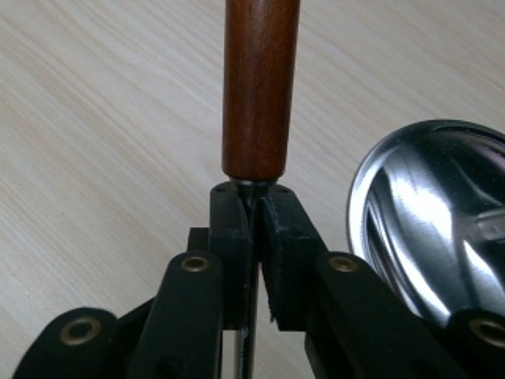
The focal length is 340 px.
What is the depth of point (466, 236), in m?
0.206
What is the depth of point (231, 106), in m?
0.088
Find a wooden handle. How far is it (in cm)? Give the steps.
Pixel: (262, 19)
Edge pixels: (225, 89), (291, 91)
Span in the image = √((291 − 225)² + (91 − 89)²) = 66 px
Actual span ≈ 1.7 cm
Depth = focal length × actual span ÷ span in the image = 340 × 1.7 ÷ 66 = 8.8 cm
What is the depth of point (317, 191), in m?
0.209
